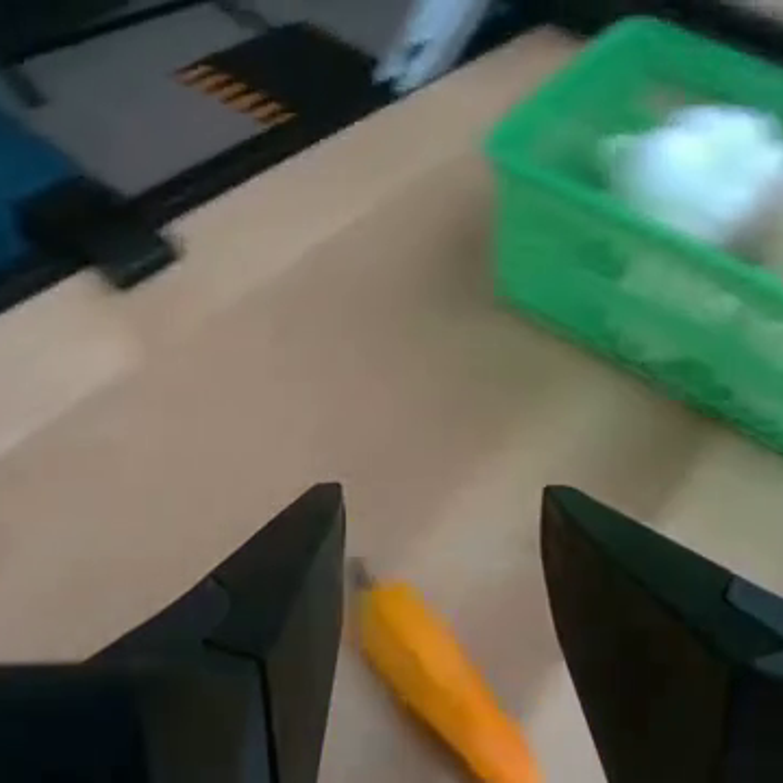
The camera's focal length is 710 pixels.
To aim the arm at the green basket at pixel column 764, row 327, jog it 3.4 in to the right and 0.4 in up.
The green basket at pixel column 764, row 327 lies ahead of the gripper tips, along the gripper axis, by 3.0 in.
